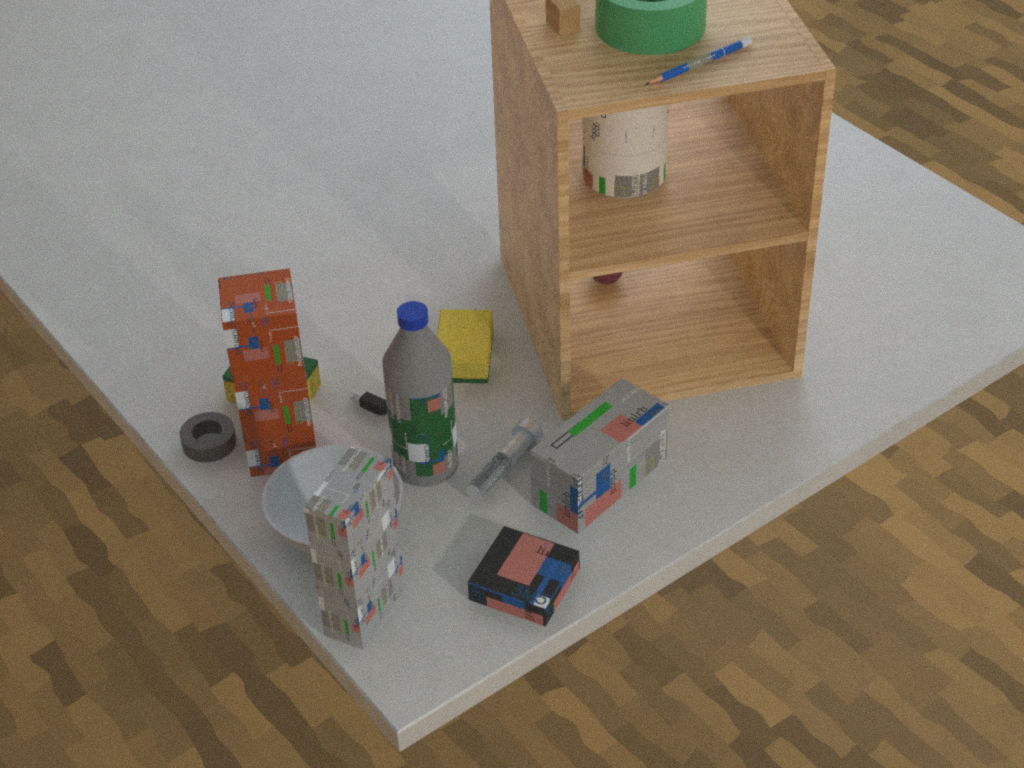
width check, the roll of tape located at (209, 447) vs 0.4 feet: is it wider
no
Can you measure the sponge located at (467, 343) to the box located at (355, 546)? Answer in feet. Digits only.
1.4
